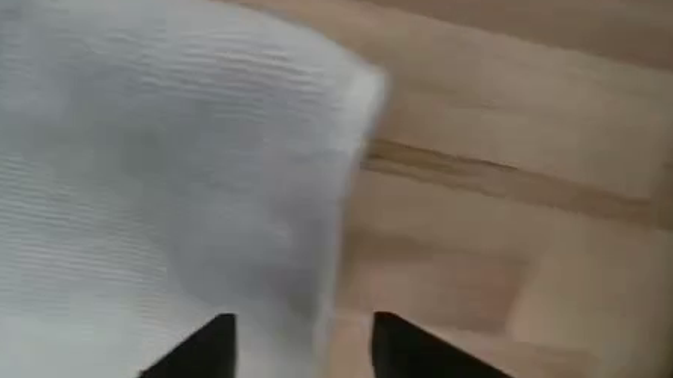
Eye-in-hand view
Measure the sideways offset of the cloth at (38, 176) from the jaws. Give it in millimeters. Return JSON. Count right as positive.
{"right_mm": -61}

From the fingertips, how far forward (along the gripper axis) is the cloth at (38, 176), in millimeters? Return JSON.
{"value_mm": 13}

